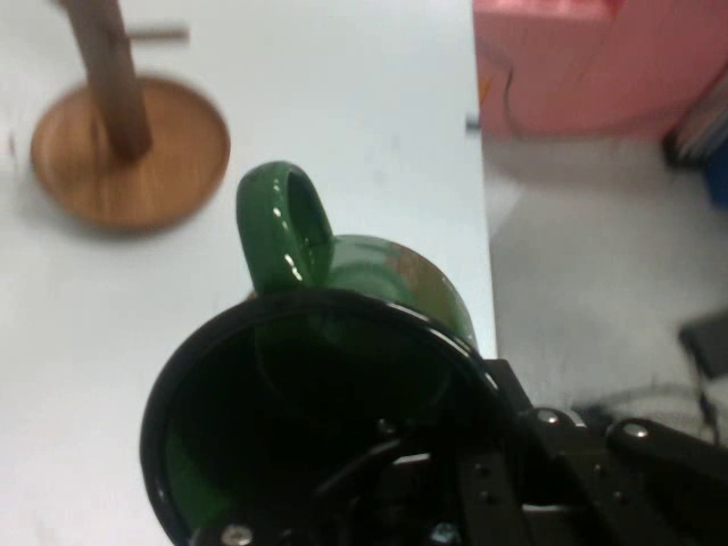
**Depth comparison between the point at x=430, y=196 and the point at x=653, y=139: which is farther? Return JSON.**
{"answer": "point at x=653, y=139"}

**Depth comparison between the point at x=528, y=295 and the point at x=100, y=523: which is farther? Return JSON.**
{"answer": "point at x=528, y=295"}

**Depth comparison between the point at x=692, y=40 and the point at x=394, y=223: which is farther? Return JSON.**
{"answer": "point at x=692, y=40"}

**From the camera, how far is the point at x=121, y=56 (centimeters)? Return JSON.**
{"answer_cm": 43.8}

**What distance is there between the point at x=692, y=40 and the point at x=430, y=196 (centimeters)? Return JSON.**
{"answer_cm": 84.8}

